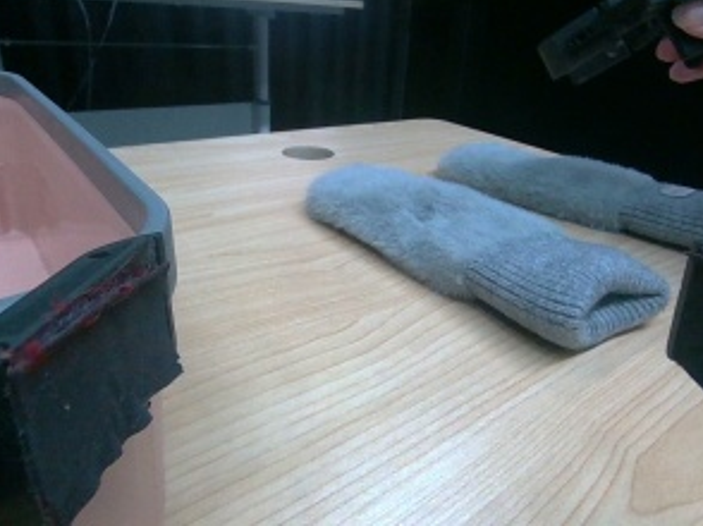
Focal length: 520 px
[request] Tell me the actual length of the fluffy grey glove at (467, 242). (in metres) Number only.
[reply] 0.206
